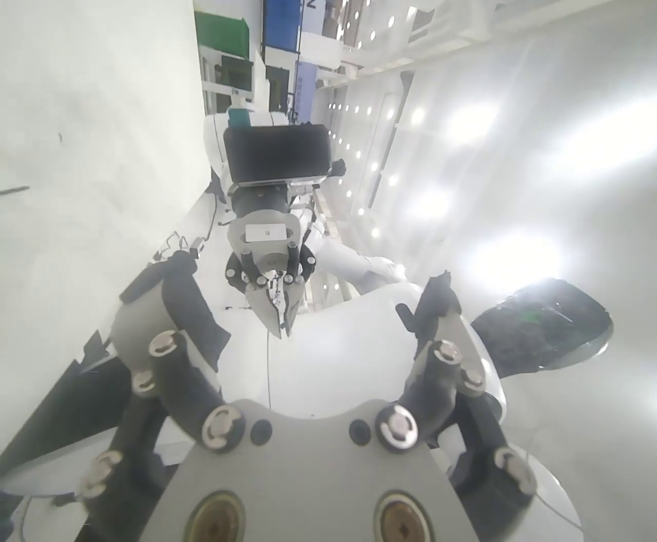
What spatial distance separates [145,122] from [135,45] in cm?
9.6

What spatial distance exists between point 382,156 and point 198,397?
689.3 cm

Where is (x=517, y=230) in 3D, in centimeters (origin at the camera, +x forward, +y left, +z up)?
(378.8, -333.3, 64.3)

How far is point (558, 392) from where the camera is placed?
10.073 feet

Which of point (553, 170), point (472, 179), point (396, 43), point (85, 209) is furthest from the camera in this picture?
point (396, 43)

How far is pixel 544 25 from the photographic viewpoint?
3.43m

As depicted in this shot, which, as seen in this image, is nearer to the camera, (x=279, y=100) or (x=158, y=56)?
(x=158, y=56)

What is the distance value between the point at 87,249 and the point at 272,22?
5807mm

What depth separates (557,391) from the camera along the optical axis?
3079 mm

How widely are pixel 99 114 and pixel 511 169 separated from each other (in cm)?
521.1

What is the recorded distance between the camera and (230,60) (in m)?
2.03

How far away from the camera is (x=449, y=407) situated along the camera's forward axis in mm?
70

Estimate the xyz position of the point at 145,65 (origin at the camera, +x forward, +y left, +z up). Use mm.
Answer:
(357, 266, 317)

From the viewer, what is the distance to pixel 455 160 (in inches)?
179.46

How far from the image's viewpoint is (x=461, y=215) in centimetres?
452.2

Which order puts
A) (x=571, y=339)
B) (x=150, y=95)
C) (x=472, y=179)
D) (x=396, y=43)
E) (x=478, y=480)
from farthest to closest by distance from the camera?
(x=396, y=43), (x=472, y=179), (x=571, y=339), (x=150, y=95), (x=478, y=480)

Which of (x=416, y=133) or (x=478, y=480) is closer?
(x=478, y=480)

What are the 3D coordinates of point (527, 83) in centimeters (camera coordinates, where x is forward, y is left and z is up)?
(359.5, -331.8, 290.4)

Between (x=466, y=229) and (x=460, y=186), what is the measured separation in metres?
0.86

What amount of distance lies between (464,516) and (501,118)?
5617 millimetres

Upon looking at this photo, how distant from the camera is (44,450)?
40.1 centimetres

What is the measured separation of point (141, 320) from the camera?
0.272 ft

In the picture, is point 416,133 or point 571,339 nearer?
point 571,339
